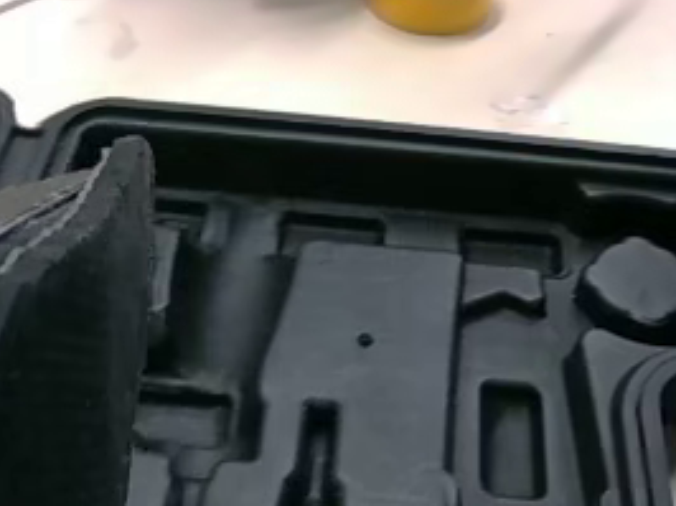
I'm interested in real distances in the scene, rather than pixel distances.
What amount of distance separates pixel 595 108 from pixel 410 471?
7.10 inches

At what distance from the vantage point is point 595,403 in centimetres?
22.3

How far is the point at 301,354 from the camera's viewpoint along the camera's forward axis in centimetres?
23.0

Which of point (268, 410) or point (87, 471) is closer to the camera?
point (87, 471)

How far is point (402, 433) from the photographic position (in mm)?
217

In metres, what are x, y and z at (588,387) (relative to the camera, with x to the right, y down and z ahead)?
(0.058, 0.031, 0.228)

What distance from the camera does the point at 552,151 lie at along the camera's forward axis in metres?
0.28

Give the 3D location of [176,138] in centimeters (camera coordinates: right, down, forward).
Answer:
(-4.2, -3.0, 27.1)

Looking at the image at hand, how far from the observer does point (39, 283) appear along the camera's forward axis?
68mm

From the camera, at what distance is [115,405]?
0.08 metres

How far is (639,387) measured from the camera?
22.3 cm

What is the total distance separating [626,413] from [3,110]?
0.558 feet

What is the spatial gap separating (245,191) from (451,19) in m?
0.13

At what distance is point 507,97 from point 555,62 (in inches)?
1.27

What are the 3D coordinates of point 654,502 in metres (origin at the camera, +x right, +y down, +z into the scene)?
(0.066, 0.052, 0.201)

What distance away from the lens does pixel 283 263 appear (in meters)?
0.26

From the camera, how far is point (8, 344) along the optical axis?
0.06 m

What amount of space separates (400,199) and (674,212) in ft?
0.26

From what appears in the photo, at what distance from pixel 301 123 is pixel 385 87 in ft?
0.26
